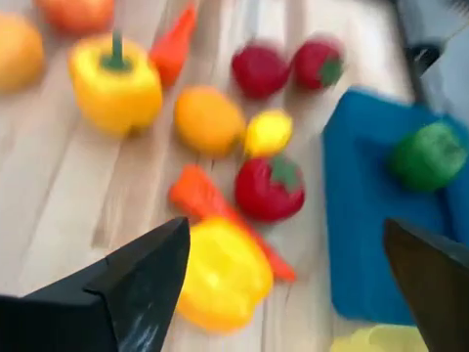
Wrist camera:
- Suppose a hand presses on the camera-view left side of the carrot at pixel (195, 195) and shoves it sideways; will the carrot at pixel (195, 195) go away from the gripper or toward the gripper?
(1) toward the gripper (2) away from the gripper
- 1
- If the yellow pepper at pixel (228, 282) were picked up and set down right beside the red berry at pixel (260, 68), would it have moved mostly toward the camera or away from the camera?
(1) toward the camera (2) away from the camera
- 2
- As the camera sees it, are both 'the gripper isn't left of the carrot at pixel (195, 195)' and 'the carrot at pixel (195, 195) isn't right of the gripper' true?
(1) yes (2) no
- 1
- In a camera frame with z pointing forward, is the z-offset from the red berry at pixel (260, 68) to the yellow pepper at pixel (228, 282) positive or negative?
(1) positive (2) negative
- 2
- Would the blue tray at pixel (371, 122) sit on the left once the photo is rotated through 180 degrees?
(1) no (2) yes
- 2
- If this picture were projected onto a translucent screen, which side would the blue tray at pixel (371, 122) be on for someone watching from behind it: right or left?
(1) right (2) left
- 2
